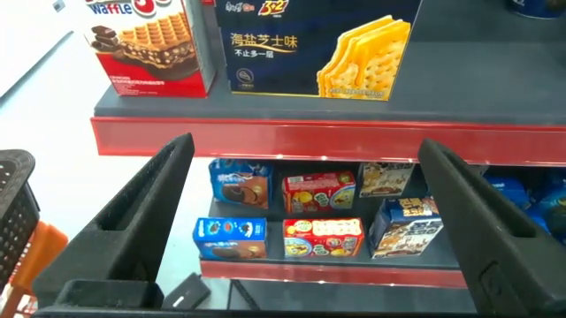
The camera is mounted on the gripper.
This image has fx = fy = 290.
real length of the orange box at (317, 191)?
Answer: 0.142 m.
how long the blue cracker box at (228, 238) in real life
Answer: 0.128 m.
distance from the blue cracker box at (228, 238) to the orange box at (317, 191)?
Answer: 0.191 m.
